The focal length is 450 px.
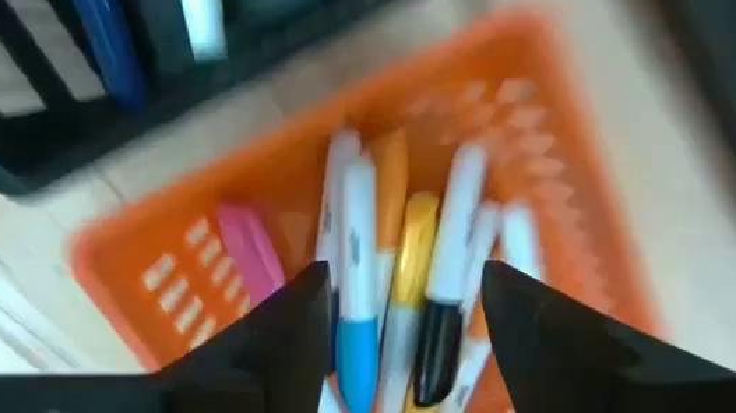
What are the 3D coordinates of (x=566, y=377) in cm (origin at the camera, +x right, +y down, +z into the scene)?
(3.1, 2.7, 7.1)

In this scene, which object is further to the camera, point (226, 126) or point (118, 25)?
point (226, 126)

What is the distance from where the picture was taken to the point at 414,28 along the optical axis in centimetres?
13.9

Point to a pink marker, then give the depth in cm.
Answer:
(247, 251), 14.4 cm

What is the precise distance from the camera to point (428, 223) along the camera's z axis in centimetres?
14.4

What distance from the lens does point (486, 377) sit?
17.4 centimetres

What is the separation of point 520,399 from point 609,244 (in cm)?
4.5

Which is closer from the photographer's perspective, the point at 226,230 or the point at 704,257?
the point at 226,230

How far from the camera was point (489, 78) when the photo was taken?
12.1cm

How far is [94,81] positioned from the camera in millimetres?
134

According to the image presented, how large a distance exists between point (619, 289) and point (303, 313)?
8.3 cm

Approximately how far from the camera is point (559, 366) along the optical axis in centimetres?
7.3

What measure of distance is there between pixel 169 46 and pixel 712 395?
14.3cm

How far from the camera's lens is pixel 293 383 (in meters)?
0.072

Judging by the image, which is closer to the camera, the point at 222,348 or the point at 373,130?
the point at 222,348

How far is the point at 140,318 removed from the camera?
0.345 ft

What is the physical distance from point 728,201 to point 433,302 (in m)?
0.115

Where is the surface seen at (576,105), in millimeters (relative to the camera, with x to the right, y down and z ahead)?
(43, -21, 94)
